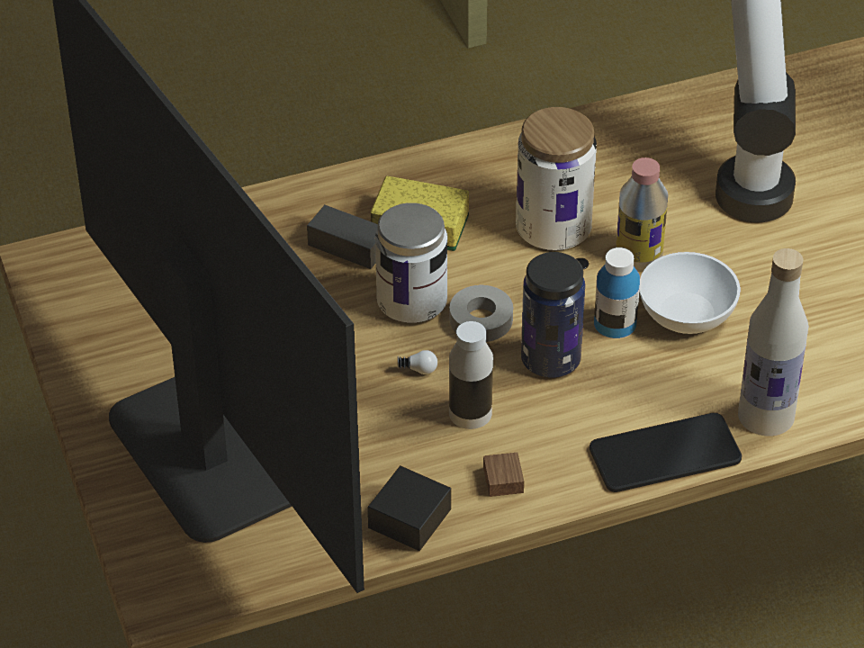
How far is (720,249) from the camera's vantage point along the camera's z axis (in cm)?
278.1

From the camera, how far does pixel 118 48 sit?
2340 millimetres

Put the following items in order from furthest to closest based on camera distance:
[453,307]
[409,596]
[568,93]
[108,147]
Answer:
[568,93]
[409,596]
[453,307]
[108,147]

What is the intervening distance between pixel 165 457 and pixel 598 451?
0.451 m

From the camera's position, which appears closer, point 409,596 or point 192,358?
point 192,358

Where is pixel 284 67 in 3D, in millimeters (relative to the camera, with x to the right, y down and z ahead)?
(-246, -429, 4098)

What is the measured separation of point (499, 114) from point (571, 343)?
145.1 cm

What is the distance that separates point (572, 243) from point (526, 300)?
8.49 inches

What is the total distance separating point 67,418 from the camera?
2606 mm

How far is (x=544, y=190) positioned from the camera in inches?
106.73

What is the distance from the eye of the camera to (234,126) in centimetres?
399.4

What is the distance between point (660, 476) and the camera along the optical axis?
8.315ft

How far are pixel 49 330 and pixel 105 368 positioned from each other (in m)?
0.089

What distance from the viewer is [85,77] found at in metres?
2.470

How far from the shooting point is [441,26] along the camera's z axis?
417.1 cm

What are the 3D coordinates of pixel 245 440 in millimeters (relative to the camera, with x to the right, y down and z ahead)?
(-188, 117, 2470)

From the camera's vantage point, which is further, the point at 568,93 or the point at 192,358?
the point at 568,93

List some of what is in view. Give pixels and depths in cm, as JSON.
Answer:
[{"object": "block", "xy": [503, 474], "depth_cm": 252.4}, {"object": "jar", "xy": [553, 314], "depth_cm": 256.6}]
